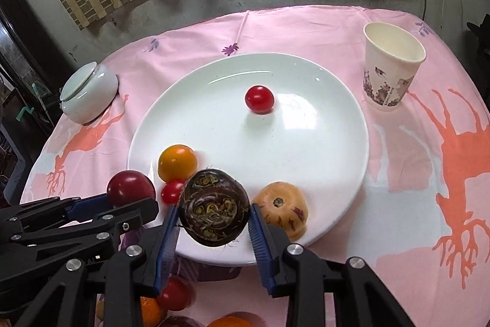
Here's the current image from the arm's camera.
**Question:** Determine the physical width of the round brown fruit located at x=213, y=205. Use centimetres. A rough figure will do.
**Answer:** 4cm

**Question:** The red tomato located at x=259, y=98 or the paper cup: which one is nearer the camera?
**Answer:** the paper cup

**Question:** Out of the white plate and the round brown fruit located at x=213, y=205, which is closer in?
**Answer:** the round brown fruit

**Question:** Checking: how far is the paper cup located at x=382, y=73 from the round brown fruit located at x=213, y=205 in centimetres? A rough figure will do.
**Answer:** 20cm

